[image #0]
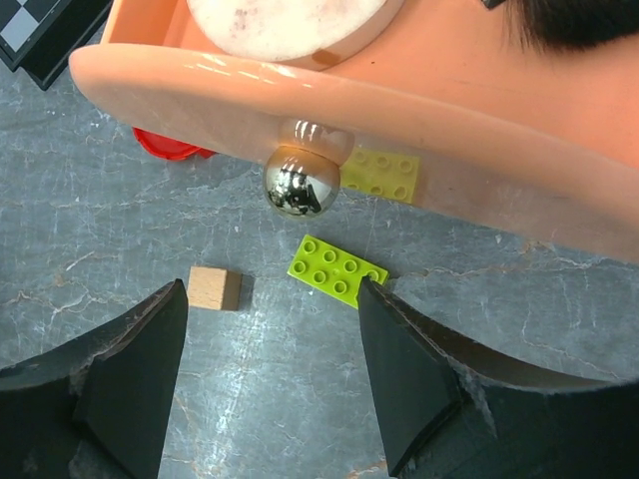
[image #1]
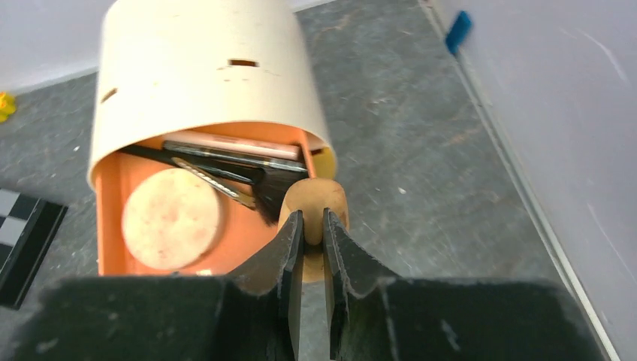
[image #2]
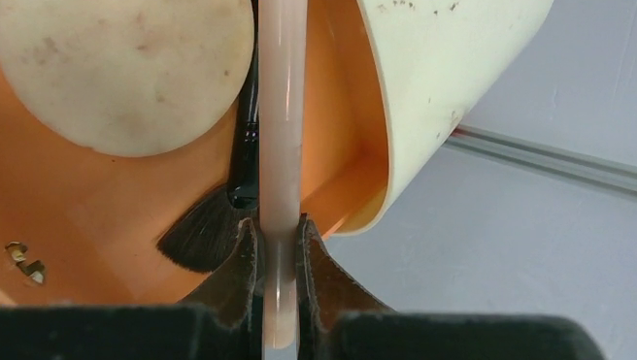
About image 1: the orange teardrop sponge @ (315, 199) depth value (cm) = 15.2
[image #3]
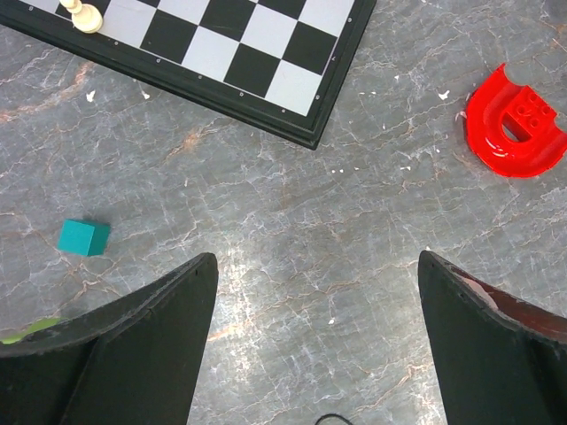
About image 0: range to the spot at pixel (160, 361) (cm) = 10.9
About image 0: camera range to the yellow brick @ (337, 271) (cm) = 30.0
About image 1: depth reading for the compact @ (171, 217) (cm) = 28.0
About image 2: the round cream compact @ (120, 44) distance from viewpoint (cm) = 13.6
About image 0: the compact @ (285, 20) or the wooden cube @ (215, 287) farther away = wooden cube
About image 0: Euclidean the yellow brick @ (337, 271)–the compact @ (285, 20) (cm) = 18.0
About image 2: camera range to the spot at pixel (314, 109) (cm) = 21.9
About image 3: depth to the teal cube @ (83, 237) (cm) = 31.9
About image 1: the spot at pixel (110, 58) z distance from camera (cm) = 28.2
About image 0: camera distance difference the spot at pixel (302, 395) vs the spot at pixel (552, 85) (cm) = 17.0
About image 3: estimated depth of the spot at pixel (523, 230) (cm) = 32.7
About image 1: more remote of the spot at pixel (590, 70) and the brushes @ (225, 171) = spot at pixel (590, 70)
